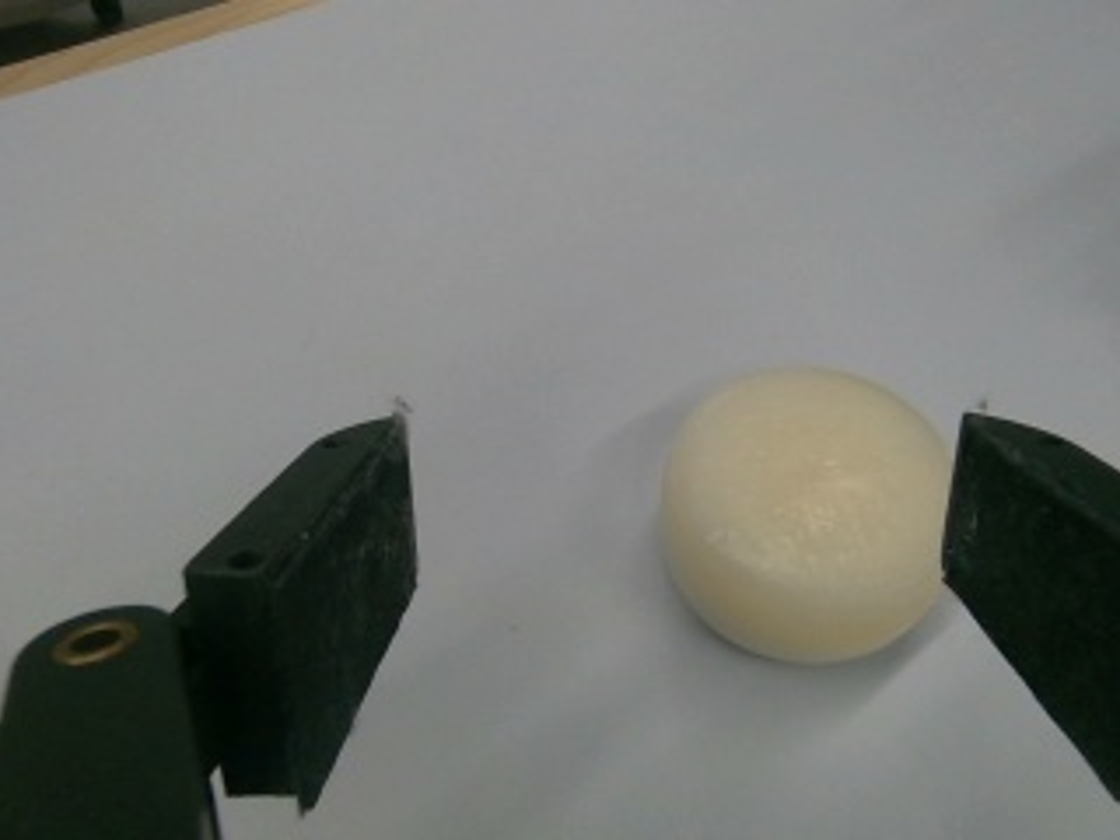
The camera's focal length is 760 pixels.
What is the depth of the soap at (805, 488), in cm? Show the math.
Physical size ~ 6.6 cm
Opposite edges: (793, 663), (814, 370)
Size in pixels = sqrt((814 - 793)**2 + (663 - 370)**2) = 294 px
Depth = focal length * physical size / size in pixels = 760 * 6.6 / 294 = 17.1 cm
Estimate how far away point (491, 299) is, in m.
0.240
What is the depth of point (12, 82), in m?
0.318
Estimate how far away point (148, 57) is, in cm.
32.4
